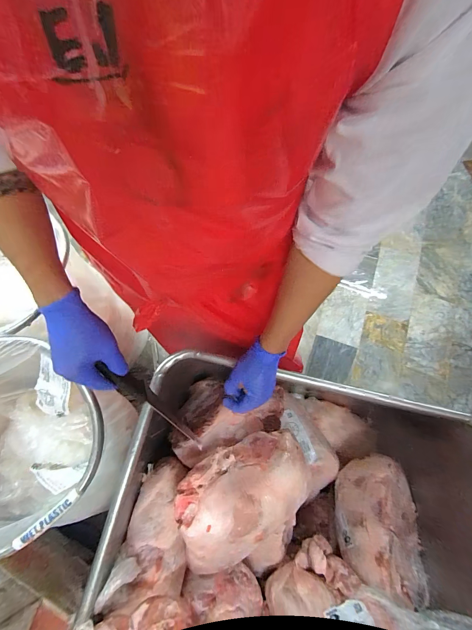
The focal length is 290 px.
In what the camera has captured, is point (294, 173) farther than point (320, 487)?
No

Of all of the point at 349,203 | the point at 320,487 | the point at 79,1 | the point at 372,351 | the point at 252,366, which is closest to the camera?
the point at 79,1

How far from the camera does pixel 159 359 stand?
4.193ft

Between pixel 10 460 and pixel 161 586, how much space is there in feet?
1.332

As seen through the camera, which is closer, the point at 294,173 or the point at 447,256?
the point at 294,173

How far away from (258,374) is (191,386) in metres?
0.448

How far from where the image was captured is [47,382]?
1.871 ft

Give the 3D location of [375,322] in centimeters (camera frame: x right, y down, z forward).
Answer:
(64.8, 3.4, 136.7)

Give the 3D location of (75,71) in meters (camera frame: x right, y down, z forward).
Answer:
(-0.072, -0.108, 0.131)

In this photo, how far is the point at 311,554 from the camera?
64.2 cm

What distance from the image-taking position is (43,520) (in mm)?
440

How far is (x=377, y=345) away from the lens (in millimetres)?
1339

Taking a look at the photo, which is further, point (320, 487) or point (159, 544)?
point (320, 487)

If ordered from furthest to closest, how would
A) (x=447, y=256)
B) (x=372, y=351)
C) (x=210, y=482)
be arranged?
(x=447, y=256) → (x=372, y=351) → (x=210, y=482)

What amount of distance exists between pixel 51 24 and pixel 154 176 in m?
0.079

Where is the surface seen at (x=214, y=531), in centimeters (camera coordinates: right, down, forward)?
(-3.6, 36.7, 50.0)

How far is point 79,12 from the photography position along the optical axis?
116mm

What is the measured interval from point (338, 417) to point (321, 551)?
0.369m

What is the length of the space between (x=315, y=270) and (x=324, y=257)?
0.97 inches

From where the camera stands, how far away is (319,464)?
2.649 feet

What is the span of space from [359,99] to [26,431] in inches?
29.99

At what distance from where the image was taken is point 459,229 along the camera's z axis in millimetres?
1610

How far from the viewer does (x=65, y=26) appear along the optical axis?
0.118m
